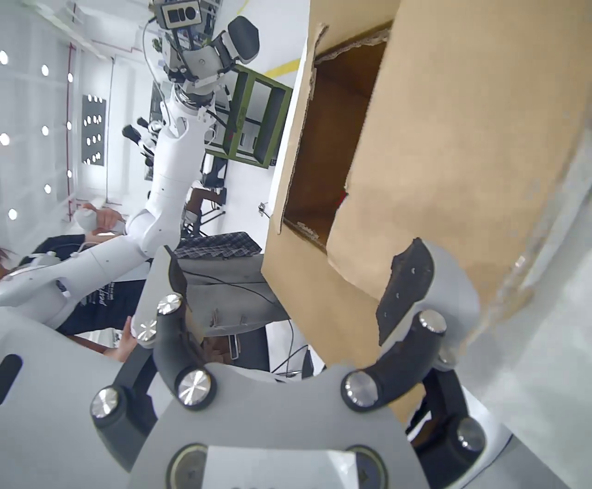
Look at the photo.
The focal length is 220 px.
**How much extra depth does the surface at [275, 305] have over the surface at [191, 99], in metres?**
0.518 meters

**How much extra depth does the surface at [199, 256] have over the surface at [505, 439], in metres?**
0.613 meters

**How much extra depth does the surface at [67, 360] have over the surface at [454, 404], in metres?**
0.238 meters

